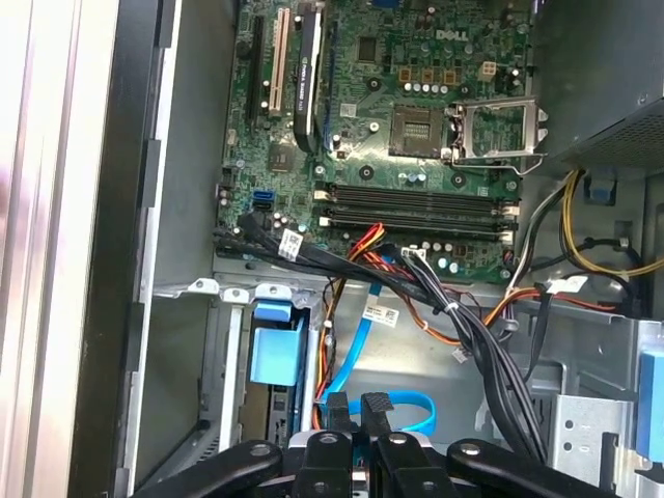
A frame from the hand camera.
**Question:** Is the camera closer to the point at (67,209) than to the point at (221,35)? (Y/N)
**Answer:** N

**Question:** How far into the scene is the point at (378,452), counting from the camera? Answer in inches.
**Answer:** That's 4.4 inches.

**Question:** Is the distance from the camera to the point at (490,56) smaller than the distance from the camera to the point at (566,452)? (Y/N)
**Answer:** N

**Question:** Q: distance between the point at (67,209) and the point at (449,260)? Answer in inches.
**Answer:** About 13.3 inches apart.

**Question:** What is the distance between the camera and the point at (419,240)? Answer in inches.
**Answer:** I'd estimate 13.1 inches.

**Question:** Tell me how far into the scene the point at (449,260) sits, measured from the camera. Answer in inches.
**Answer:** Estimated at 13.1 inches.

